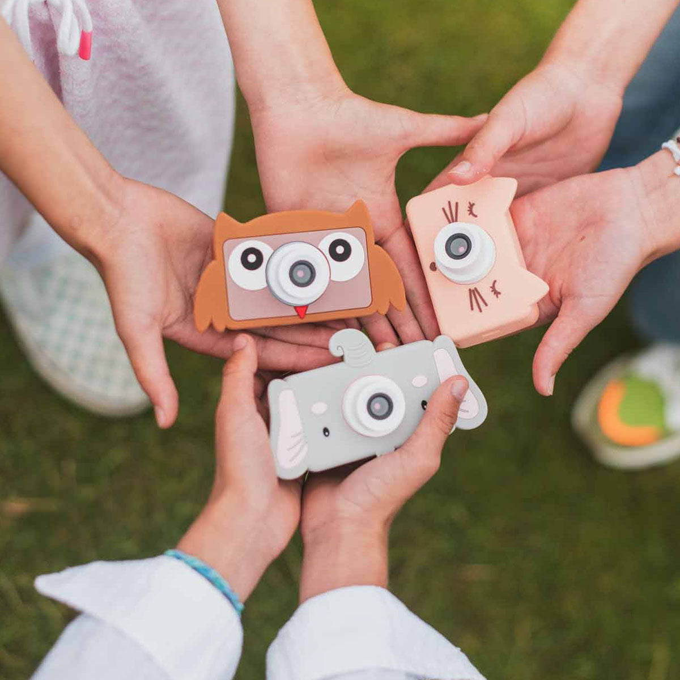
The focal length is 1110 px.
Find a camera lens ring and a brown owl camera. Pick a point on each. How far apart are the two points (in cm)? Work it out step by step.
Camera lens ring: pixel (286, 271), depth ≈ 55.8 cm
Brown owl camera: pixel (296, 272), depth ≈ 55.9 cm
Offset in the image plane ≈ 0.5 cm
Depth offset = 55.9 - 55.8 = 0.1 cm
Distance = √(offset in the image plane² + depth offset²) = √(0.5² + 0.1²) = 0.5 cm
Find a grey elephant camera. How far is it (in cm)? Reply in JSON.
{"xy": [361, 402], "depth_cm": 55.4}
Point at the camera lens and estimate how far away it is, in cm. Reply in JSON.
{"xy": [463, 252], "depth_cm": 57.7}
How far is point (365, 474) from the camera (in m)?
0.540
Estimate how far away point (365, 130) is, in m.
0.600
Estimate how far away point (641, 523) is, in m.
0.739
